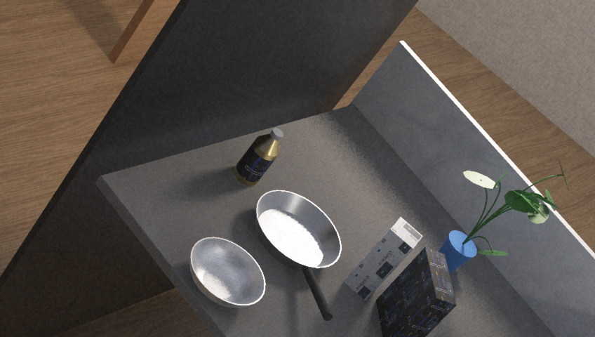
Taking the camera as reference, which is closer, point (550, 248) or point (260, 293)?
point (260, 293)

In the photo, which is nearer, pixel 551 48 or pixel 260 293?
pixel 260 293

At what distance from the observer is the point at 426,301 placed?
3.106m

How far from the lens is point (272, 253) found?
3.195 metres

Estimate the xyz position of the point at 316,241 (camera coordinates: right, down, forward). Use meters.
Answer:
(0.046, 0.179, 3.330)

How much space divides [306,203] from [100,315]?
0.975 m

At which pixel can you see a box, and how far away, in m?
(417, 297), 3.146 m

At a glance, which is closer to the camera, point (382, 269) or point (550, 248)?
point (382, 269)

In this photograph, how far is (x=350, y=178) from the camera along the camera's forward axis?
3602mm

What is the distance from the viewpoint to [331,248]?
3.309 meters

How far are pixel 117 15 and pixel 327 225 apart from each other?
2.085m

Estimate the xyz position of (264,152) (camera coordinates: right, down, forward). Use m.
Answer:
(-0.079, -0.040, 3.270)

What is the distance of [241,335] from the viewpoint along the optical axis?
296.4 cm

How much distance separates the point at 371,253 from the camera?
3.219 metres

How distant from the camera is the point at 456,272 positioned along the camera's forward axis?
3572 mm

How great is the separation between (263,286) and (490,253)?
671 mm

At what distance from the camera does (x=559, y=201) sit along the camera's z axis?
6020 mm

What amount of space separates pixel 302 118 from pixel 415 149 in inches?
13.13
